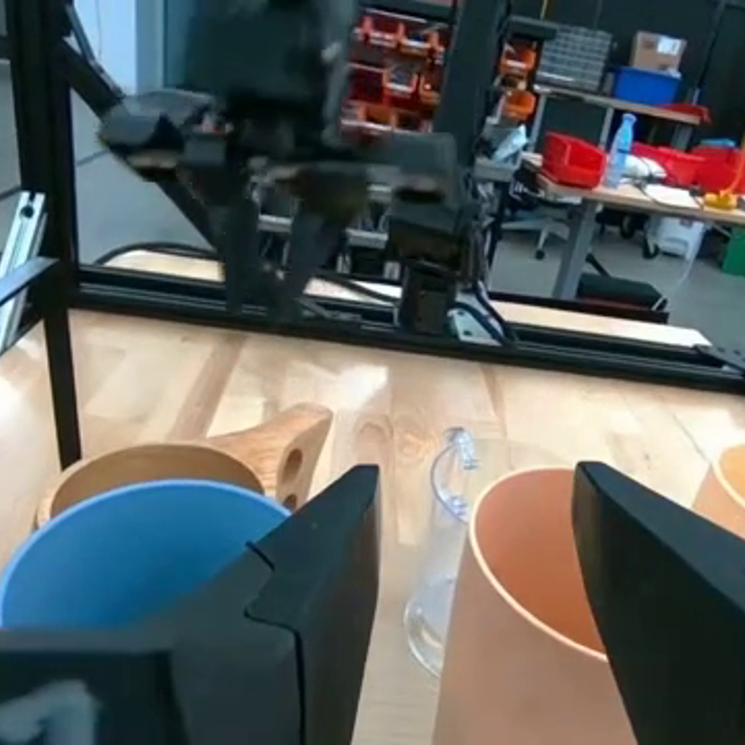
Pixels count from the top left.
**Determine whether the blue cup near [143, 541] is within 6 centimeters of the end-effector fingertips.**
No.

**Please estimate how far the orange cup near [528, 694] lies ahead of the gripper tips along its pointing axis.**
Roughly 2.7 centimeters.

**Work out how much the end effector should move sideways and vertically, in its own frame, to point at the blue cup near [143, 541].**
9.4 centimeters left, 6.7 centimeters down.

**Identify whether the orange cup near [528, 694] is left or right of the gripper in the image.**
Right.

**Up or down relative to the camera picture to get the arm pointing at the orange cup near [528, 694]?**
Down.

